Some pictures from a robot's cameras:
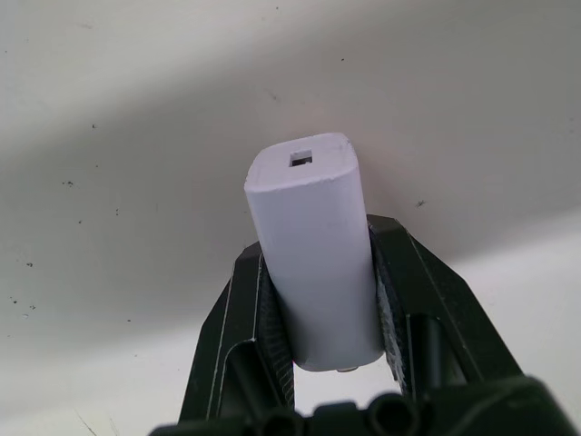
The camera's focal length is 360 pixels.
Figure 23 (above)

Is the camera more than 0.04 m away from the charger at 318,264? yes
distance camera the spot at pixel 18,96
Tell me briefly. Roughly 0.095 m from the viewpoint.
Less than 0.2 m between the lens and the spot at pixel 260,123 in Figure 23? yes
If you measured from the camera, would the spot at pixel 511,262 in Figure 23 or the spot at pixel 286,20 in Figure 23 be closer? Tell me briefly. the spot at pixel 286,20 in Figure 23
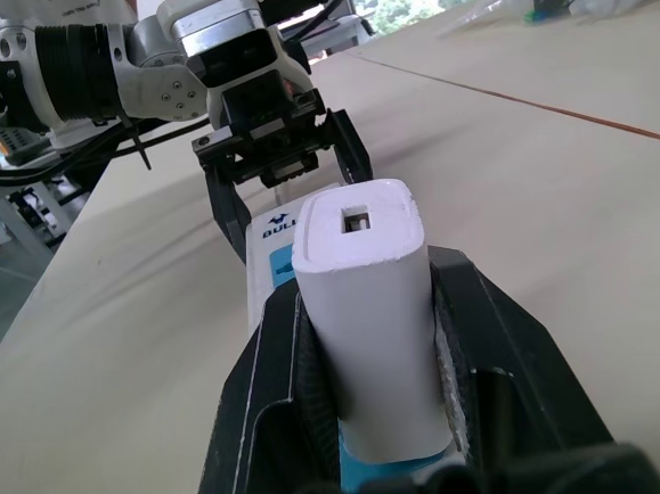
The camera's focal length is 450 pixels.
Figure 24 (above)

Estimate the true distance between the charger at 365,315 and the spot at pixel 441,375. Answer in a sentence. It's about 0.019 m.
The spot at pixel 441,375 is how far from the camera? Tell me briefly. About 0.077 m from the camera.
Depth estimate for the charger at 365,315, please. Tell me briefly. Approximately 0.070 m.
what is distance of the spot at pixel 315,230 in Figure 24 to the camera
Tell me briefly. Roughly 0.079 m from the viewpoint.
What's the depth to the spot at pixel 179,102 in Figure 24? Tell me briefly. Roughly 0.290 m.
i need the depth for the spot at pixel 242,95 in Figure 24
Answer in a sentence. It's about 0.229 m away.
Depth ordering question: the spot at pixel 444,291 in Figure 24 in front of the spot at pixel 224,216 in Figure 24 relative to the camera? yes
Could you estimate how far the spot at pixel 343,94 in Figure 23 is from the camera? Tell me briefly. Roughly 0.088 m.
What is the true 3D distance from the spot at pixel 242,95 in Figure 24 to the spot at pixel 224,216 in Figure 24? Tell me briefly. Roughly 0.063 m in a straight line.
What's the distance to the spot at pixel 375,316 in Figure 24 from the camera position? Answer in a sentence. It's 0.070 m away.
